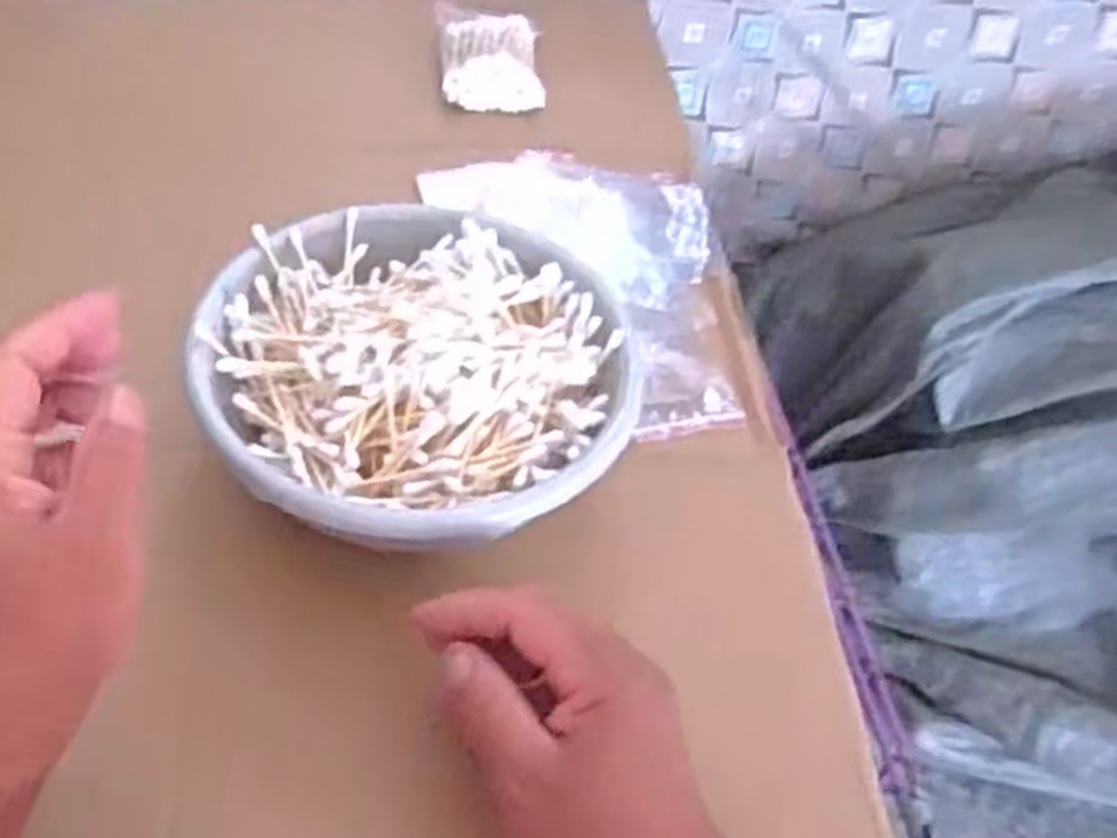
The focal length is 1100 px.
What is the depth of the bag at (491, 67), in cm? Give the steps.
Endpoints: (438, 61), (537, 61)
Physical size ≈ 6.4 cm
Size in the image = 537 − 438 = 99 px
Distance = focal length × physical size / size in the image = 1100 × 6.4 / 99 = 71.1 cm
